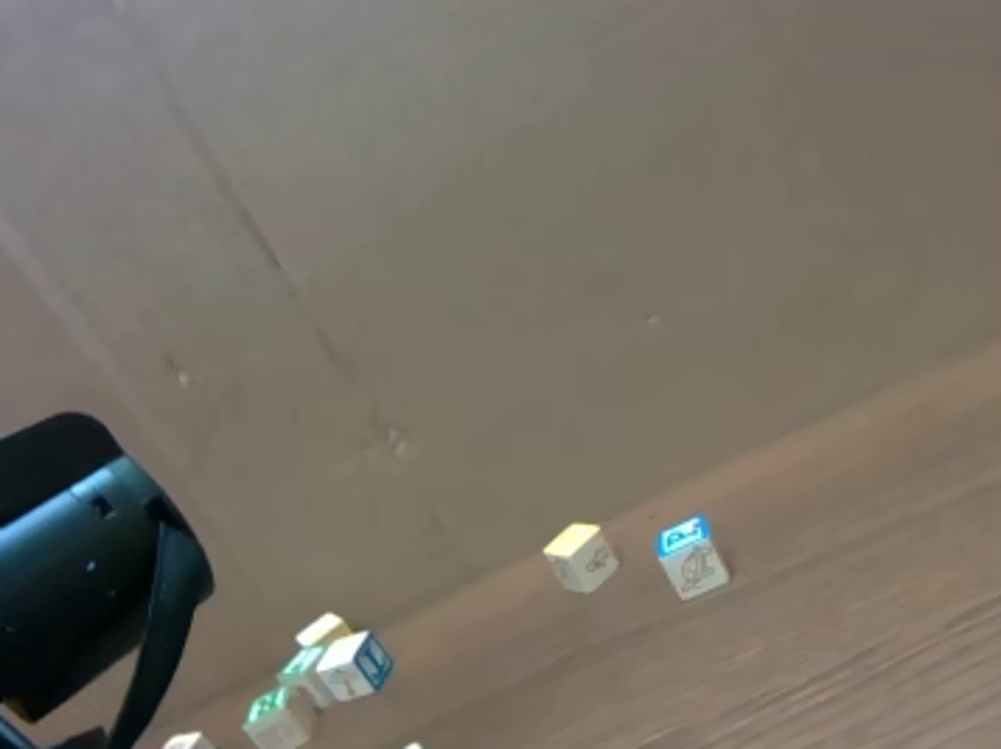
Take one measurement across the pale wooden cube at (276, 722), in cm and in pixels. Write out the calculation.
True size ≈ 4.1 cm
Opposite edges: (252, 736), (312, 702)
Size in pixels = √((312 - 252)² + (736 - 702)²) = 69 px
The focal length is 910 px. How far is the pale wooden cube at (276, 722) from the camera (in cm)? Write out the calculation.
Depth = focal length × true size / size in pixels = 910 × 4.1 / 69 = 54.1 cm
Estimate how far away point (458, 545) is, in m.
0.66
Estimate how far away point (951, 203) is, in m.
0.57
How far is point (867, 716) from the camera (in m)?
0.36
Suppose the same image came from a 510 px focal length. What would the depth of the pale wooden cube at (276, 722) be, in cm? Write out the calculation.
Depth = focal length × true size / size in pixels = 510 × 4.1 / 69 = 30.3 cm
